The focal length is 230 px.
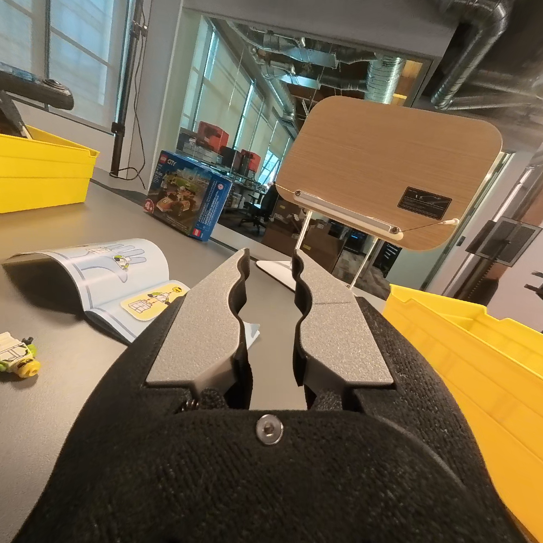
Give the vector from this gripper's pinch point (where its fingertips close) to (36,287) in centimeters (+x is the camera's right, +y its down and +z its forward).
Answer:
(-21.7, 2.8, 5.7)

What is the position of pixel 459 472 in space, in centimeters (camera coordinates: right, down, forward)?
(3.9, 4.1, 4.7)

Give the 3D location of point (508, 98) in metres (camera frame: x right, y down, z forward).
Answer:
(2.648, -1.926, 2.541)

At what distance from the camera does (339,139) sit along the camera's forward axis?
0.453 meters

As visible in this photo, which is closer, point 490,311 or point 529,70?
point 529,70

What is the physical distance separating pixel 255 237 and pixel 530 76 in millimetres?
3647

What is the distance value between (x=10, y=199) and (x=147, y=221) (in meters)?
0.207

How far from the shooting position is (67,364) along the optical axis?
15.7 centimetres

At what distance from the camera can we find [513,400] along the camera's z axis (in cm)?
17.5

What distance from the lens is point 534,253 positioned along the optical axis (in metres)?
3.506

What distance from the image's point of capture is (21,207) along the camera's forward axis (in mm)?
326

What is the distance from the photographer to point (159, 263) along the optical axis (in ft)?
0.912

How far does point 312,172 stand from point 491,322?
0.395 m

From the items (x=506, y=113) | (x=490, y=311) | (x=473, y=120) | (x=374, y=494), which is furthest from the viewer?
(x=490, y=311)

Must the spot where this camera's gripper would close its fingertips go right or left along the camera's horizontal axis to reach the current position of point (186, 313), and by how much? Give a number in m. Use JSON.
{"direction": "left", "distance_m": 0.032}

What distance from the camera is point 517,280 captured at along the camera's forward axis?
3.679 m

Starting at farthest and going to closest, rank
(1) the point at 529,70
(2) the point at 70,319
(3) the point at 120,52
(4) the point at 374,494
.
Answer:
(3) the point at 120,52
(1) the point at 529,70
(2) the point at 70,319
(4) the point at 374,494

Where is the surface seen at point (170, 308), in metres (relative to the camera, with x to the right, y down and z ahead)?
(-0.040, 0.014, 0.089)

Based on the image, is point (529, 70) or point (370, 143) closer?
point (370, 143)

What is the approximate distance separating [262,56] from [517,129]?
149.14 inches

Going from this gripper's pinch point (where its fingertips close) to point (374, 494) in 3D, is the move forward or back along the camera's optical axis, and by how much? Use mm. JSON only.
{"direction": "back", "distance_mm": 112}

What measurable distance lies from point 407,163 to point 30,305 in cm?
53.6

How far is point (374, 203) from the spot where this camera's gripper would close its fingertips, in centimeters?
33.8

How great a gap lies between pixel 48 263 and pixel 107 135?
3605 millimetres

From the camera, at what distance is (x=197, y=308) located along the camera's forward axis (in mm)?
89

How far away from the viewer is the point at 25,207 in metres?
0.331

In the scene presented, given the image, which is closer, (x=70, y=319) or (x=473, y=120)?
(x=70, y=319)
